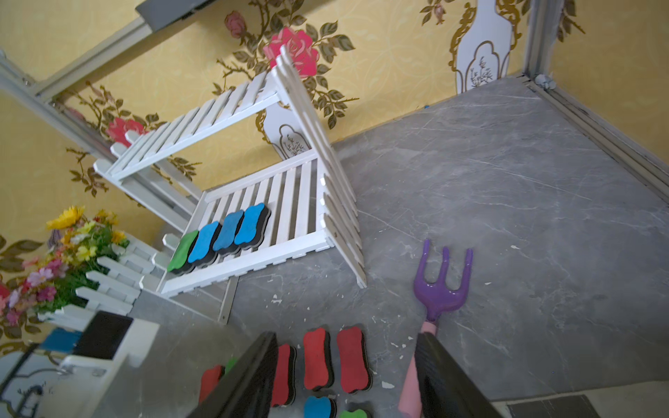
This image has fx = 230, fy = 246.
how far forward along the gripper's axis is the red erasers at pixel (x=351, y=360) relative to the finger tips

About 13.3 cm.

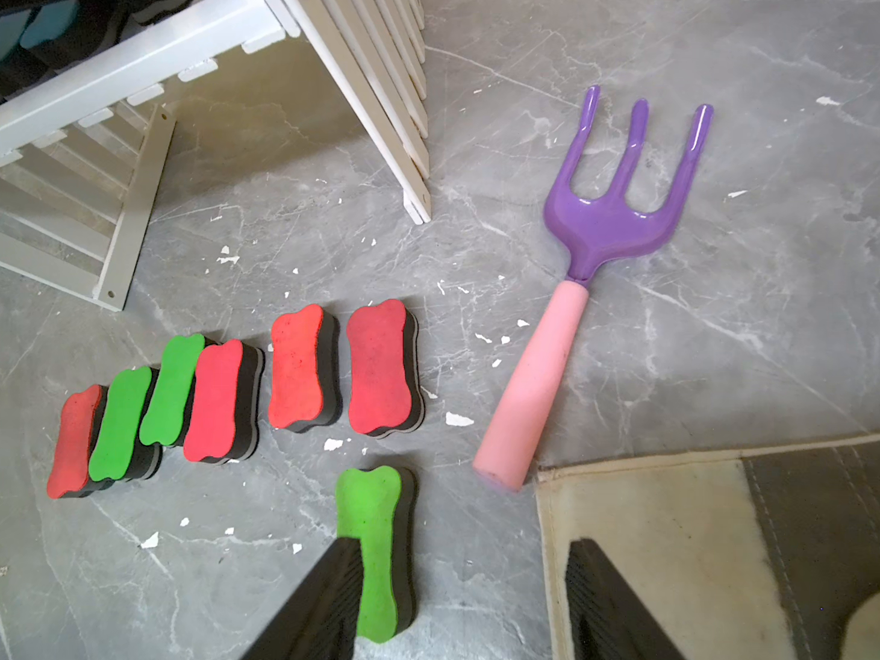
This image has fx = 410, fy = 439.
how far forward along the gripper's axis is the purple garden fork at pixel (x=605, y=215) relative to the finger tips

About 16.8 cm.

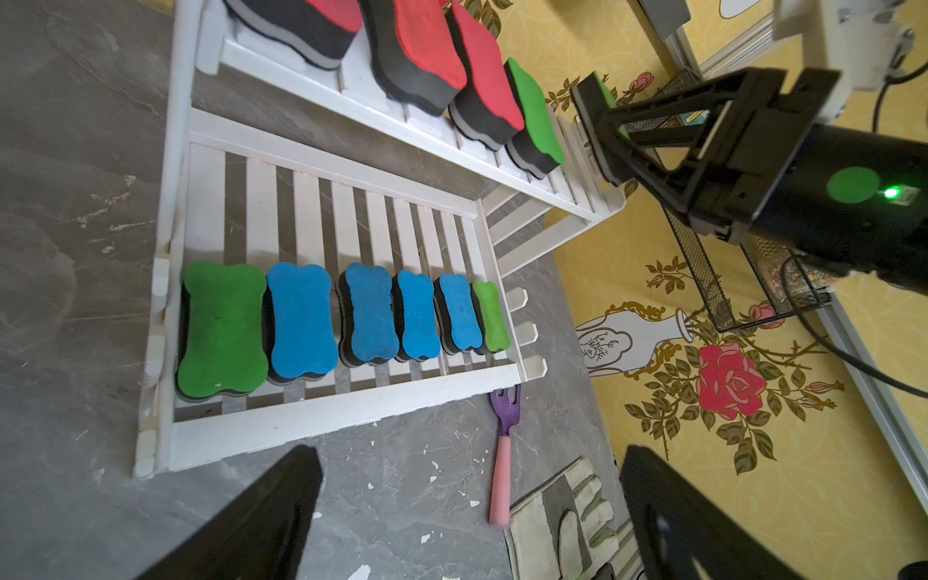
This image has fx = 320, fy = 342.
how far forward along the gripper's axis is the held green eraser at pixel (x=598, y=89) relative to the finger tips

About 18.7 cm.

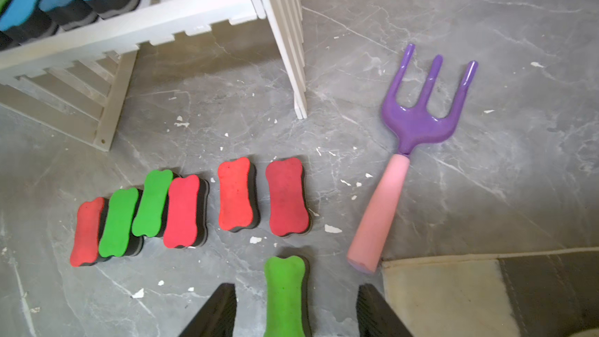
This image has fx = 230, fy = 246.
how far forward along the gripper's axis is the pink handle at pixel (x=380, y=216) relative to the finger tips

About 10.0 cm.

